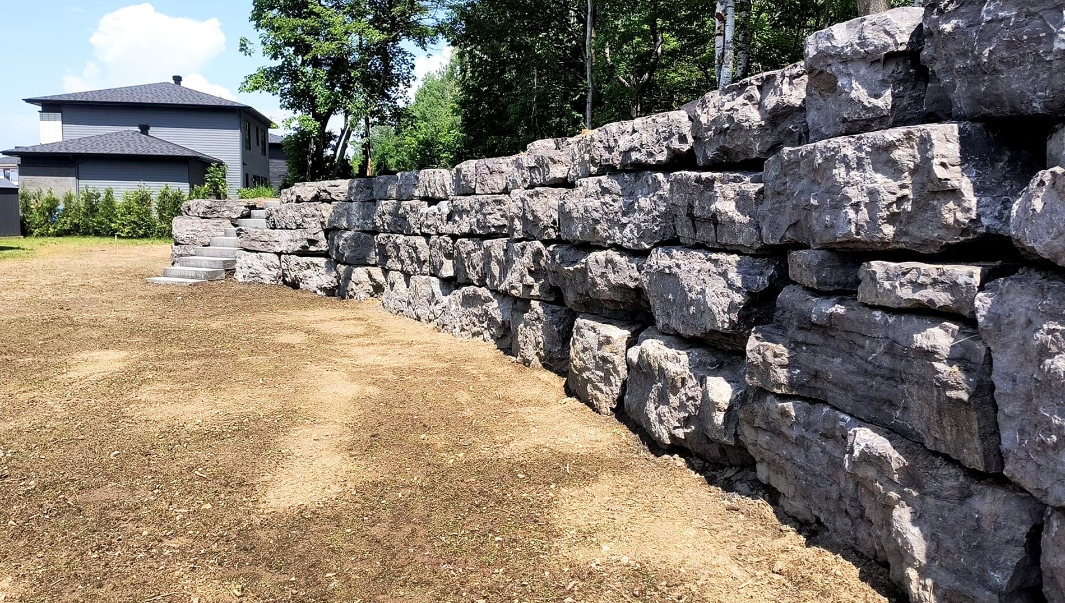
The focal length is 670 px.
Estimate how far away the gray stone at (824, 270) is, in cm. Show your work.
Endpoints: (788, 268), (858, 272)
True size ~ 32.3 cm
Apparent size = sqrt((858 - 788)**2 + (272 - 268)**2) = 70 px
Distance from the camera = focal length * true size / apparent size = 670 * 32.3 / 70 = 309.2 cm
